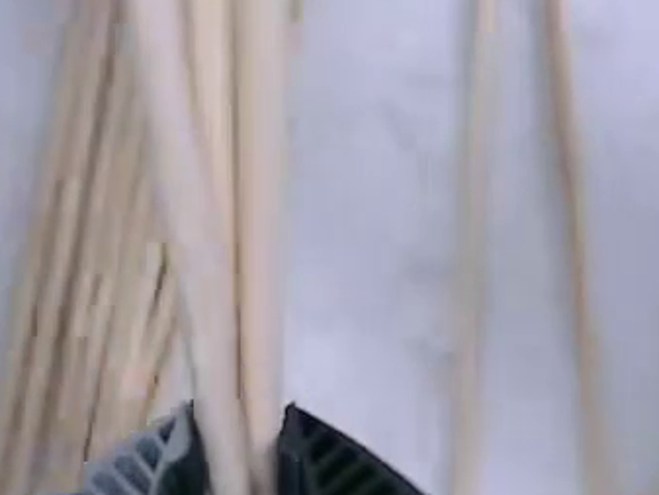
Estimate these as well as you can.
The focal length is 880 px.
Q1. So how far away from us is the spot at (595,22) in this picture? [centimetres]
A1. It's about 21.0 cm away.

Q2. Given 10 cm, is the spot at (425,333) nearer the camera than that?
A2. No

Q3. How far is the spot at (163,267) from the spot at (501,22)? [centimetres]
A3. Straight line: 10.3 cm.

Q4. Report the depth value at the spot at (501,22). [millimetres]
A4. It's about 213 mm away.

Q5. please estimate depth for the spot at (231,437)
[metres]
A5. Depth: 0.123 m.

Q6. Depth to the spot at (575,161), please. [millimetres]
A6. The spot at (575,161) sits about 214 mm away.

